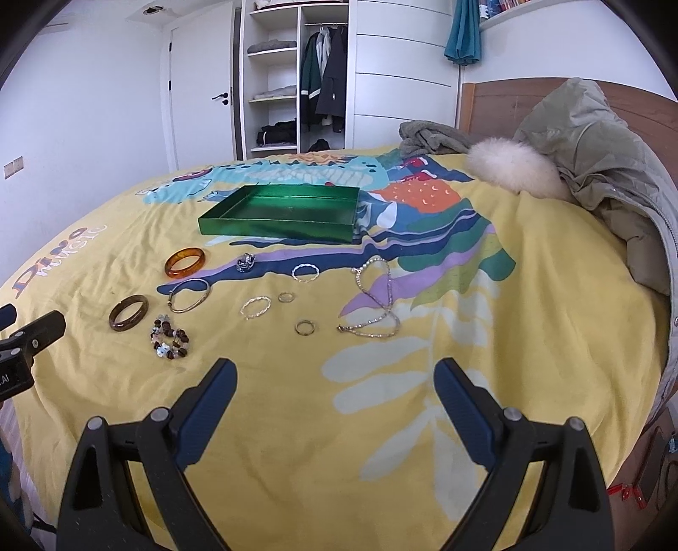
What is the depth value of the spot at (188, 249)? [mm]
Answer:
406 millimetres
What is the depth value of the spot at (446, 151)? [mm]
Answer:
785 millimetres
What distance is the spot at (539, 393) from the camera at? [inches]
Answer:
6.0 inches
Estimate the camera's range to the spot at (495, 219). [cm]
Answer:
33.8 centimetres
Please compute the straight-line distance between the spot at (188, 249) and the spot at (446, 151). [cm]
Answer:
86.8 centimetres
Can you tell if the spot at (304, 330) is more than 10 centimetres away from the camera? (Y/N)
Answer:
Y
